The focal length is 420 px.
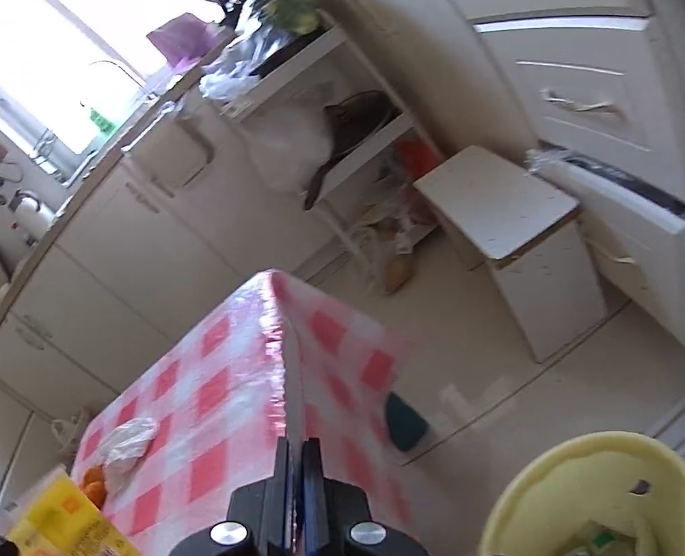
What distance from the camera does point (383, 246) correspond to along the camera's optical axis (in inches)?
44.59

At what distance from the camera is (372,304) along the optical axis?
1143mm

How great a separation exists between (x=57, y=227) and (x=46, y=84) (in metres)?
0.89

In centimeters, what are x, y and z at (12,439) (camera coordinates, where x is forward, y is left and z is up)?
(119.7, 131.2, -59.2)

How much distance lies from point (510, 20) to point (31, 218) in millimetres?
1830

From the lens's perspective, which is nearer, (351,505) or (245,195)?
(351,505)

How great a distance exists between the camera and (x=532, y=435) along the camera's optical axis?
1.997 ft

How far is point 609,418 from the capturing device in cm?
54.2

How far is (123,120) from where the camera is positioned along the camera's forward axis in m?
1.55

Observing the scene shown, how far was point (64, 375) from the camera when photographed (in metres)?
1.37

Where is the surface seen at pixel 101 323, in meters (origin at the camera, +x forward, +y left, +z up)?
(1.330, 0.864, -0.138)

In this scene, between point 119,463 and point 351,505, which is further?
point 119,463

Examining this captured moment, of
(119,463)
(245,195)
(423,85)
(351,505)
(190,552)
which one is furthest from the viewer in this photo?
(245,195)

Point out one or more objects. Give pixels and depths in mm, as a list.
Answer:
- pale yellow waste bin (518, 505): 334 mm

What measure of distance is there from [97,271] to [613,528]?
1502 mm

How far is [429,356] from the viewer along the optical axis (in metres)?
0.88

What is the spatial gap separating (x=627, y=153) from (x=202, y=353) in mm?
615

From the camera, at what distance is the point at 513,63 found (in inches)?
20.41
